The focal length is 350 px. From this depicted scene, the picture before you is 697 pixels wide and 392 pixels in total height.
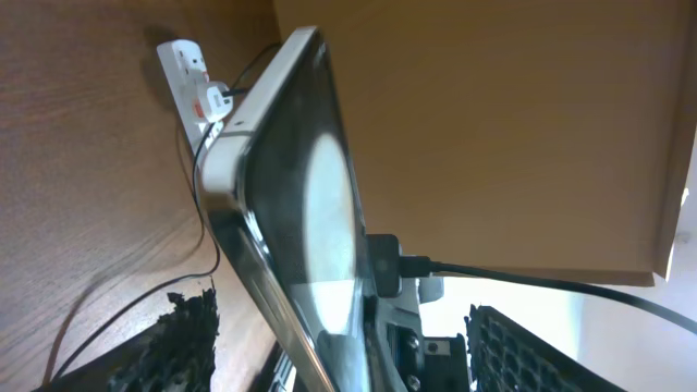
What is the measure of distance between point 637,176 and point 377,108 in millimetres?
551

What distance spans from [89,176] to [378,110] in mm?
591

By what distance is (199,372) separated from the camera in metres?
0.09

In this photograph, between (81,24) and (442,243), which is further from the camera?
(442,243)

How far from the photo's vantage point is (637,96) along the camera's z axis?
650mm

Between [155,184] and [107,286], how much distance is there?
0.420 feet

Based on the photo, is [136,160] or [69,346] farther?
[136,160]

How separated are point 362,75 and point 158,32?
0.44 m

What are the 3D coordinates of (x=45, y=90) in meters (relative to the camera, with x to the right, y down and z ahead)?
(-0.275, -0.096, 0.316)

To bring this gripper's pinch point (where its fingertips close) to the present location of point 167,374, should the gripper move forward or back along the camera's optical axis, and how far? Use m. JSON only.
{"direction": "back", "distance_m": 0.019}

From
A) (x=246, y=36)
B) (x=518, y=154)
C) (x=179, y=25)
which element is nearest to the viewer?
(x=179, y=25)

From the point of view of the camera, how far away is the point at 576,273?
2.684 ft

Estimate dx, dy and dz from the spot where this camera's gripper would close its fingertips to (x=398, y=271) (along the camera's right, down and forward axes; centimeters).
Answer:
(3.4, 1.7, 14.6)

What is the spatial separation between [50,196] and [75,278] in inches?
3.12

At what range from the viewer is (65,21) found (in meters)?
0.34

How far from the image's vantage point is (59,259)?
0.32m

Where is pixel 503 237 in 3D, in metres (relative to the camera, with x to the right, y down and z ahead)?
(0.369, 0.098, 0.842)

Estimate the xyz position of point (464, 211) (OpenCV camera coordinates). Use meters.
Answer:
(0.276, 0.036, 0.845)

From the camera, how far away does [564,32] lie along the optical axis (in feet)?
2.12

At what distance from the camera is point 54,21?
0.33 metres

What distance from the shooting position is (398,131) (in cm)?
81.6

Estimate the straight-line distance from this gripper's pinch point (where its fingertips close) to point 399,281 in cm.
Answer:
14.9

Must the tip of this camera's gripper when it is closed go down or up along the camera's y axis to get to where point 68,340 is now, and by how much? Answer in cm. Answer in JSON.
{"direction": "down", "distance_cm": 9.7}

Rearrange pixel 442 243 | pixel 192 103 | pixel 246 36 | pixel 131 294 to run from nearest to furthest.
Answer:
pixel 131 294, pixel 192 103, pixel 246 36, pixel 442 243

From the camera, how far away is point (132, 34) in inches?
16.21

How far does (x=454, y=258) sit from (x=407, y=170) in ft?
0.87

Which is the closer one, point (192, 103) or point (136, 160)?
point (136, 160)
